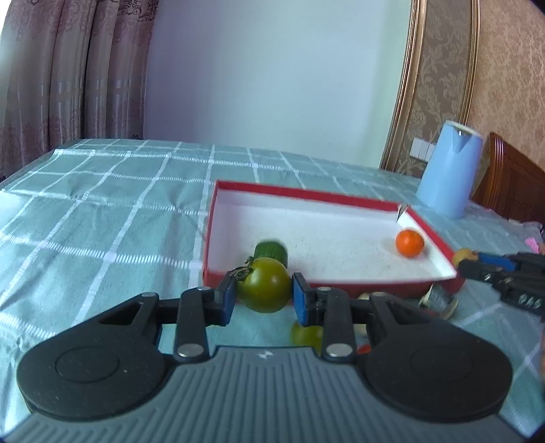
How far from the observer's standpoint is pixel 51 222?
0.754 feet

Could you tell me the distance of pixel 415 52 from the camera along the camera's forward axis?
0.797 m

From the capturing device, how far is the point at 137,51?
95.4 centimetres

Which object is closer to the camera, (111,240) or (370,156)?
(111,240)

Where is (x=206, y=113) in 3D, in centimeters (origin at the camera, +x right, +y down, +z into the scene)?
(-28.6, -49.7, 114.4)

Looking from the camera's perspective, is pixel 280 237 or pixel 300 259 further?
pixel 280 237

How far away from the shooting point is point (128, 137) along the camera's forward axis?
1157mm

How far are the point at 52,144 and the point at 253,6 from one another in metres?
1.029

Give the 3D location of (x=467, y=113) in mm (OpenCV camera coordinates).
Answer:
(975, -495, 860)

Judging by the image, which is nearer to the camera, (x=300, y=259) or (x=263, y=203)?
(x=300, y=259)

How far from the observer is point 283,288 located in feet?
0.446

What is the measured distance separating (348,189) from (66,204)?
0.507 meters

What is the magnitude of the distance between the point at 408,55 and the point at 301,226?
3.389 ft

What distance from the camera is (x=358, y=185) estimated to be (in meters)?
0.554

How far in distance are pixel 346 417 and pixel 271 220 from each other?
0.298 m

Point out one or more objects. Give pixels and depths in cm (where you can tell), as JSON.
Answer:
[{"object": "green tomato", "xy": [263, 286], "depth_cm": 13.4}, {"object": "blue jug", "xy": [449, 168], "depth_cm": 49.5}, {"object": "wooden headboard", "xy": [511, 184]}]

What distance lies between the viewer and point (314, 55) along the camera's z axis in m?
0.974

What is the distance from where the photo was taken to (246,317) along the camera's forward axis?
0.631ft
